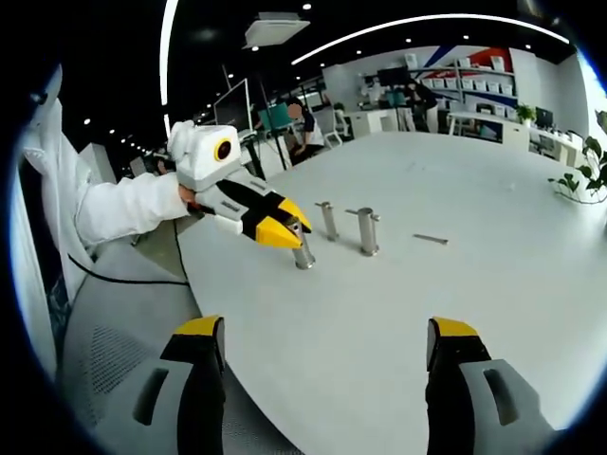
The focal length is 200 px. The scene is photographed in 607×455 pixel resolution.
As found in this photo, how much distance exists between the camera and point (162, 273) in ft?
0.937

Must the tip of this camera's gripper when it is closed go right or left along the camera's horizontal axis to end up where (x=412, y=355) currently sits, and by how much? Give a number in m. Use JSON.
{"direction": "right", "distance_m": 0.084}

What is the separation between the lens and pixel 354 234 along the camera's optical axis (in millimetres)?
316

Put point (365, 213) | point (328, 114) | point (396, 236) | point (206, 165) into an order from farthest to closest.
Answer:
point (328, 114), point (396, 236), point (365, 213), point (206, 165)

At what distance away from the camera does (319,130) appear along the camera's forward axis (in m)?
2.268

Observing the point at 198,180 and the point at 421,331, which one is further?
the point at 198,180

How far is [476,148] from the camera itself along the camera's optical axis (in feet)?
1.826

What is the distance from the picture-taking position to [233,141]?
0.659 ft

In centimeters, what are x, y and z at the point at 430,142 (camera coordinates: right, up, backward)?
(48.2, 37.6, -68.9)

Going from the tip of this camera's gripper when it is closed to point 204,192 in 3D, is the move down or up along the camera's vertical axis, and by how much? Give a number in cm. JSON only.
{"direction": "up", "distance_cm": 10.6}

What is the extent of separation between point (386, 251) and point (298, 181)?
40.3 centimetres

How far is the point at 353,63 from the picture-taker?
3974 mm

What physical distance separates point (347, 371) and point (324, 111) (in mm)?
3101

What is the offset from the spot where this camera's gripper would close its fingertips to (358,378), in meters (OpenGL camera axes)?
(0.034, -0.067, -0.015)

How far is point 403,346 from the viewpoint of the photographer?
0.506 ft

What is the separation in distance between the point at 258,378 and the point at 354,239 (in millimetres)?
232

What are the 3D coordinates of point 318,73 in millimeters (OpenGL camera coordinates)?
(81, 4454, -4382)

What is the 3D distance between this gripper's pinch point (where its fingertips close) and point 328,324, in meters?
0.081

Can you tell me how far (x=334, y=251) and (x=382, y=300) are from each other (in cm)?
11.0

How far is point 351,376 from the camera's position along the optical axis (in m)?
0.144

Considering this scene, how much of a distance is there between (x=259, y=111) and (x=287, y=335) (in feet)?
6.922

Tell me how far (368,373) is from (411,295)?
0.324ft

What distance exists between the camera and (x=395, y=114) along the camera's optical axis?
124.38 inches

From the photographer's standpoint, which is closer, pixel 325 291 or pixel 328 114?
pixel 325 291

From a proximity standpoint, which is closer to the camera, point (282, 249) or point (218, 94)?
point (282, 249)

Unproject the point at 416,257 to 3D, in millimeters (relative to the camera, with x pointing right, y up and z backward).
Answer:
(133, -33, -240)

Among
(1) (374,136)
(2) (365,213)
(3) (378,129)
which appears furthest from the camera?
(3) (378,129)
